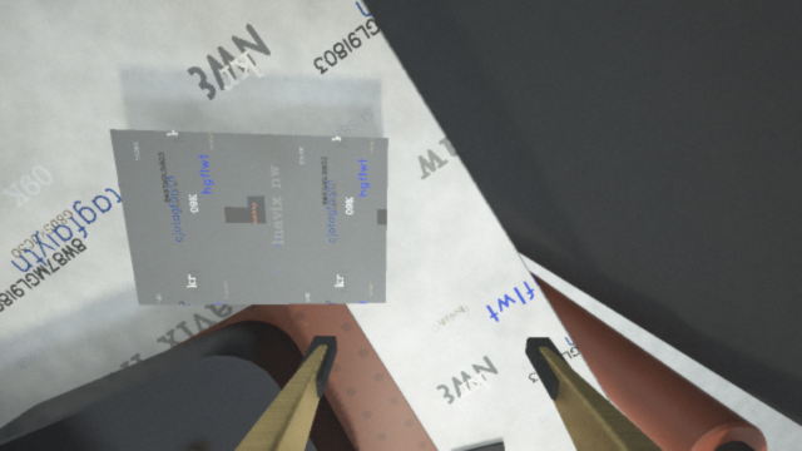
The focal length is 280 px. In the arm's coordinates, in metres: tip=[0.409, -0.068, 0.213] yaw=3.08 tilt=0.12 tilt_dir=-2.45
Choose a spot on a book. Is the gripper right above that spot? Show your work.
Book: at (253, 217)
Where the gripper would land: (405, 253)
Error right in the picture ≈ -0.113 m
Error up in the picture ≈ 0.040 m
Picture right, in the arm's axes = (cos(yaw), sin(yaw)) = (cos(3.08), sin(3.08)) = (-0.998, 0.062)
Picture up, in the arm's axes = (-sin(yaw), cos(yaw)) = (-0.062, -0.998)
Move = error right × picture right + error up × picture up = -0.113 × (-0.998, 0.062) + 0.040 × (-0.062, -0.998) = (0.110, -0.047) m
Target = tip + move = (0.409, -0.068) + (0.110, -0.047) = (0.519, -0.115) m
Distance to move = √(0.110² + (-0.047)²) = 0.120 m
Lined up (within 0.02 m)? 0.120 ≥ 0.02, so no
